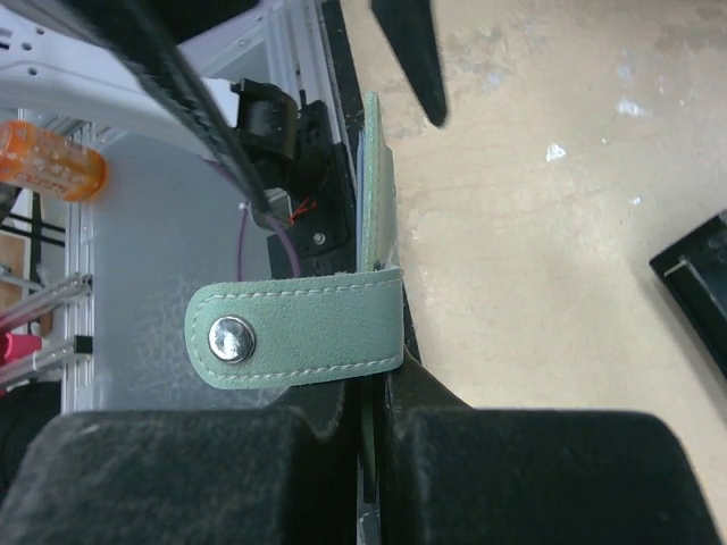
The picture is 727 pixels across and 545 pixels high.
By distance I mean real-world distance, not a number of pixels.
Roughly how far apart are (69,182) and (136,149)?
0.119 meters

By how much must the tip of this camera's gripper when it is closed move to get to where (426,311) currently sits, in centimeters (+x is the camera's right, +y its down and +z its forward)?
(5.7, 1.8, 30.4)

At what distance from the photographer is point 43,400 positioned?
848 millimetres

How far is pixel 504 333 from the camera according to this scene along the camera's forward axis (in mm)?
412

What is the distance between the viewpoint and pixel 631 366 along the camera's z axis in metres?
0.357

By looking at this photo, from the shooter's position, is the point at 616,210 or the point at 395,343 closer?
the point at 395,343

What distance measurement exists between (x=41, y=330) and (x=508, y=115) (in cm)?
87.5

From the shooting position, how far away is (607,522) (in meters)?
0.030

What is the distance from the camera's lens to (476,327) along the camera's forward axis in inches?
16.77

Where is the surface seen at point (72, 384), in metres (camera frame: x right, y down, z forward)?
(-0.490, 0.173, 0.722)

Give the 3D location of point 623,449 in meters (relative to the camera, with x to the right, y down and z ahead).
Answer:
(0.019, 0.013, 0.032)

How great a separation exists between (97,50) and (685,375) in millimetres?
534

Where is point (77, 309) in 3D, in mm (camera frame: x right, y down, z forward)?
(-497, 52, 747)

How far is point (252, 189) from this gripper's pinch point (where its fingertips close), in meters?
0.066

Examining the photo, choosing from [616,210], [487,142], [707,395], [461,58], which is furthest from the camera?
[461,58]

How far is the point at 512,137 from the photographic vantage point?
443mm

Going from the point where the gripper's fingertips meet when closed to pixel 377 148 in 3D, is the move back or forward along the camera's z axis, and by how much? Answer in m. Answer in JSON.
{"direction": "back", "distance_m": 0.033}

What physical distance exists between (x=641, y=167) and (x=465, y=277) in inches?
7.08

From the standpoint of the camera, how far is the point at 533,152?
0.430 metres

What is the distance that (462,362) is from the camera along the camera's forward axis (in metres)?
0.426

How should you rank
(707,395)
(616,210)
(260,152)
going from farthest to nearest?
(260,152)
(616,210)
(707,395)

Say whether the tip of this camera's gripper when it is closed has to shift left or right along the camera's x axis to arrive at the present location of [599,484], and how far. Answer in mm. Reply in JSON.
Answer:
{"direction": "right", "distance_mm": 17}

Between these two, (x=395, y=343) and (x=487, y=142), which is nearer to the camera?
(x=395, y=343)

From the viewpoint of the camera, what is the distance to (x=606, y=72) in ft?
1.345

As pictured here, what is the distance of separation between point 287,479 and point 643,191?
42.6 centimetres

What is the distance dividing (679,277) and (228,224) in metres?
0.515

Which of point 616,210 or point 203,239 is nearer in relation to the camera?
point 616,210
